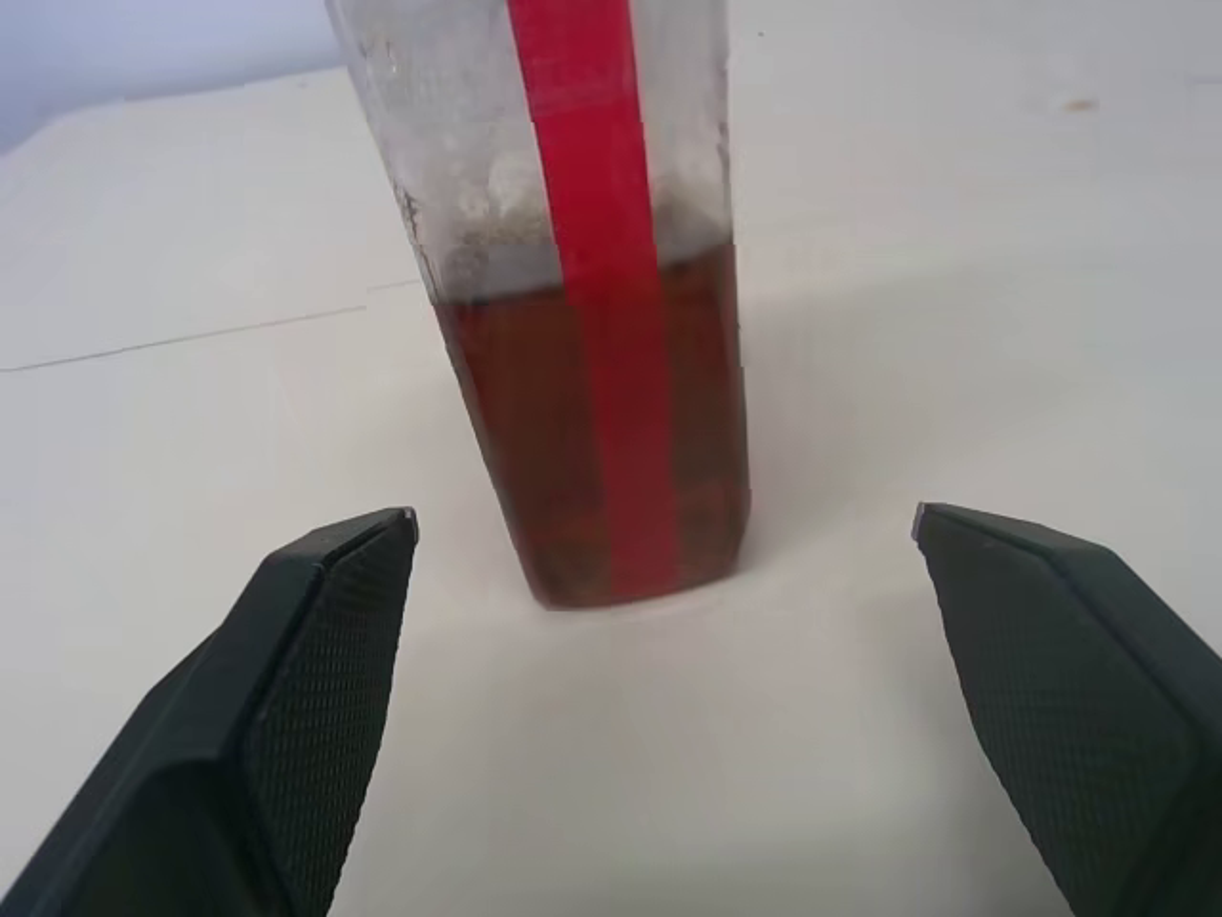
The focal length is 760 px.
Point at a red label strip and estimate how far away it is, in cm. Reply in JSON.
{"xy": [575, 42], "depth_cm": 9.0}
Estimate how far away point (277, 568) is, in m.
0.075
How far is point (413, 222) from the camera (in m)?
0.106
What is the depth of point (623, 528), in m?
0.130
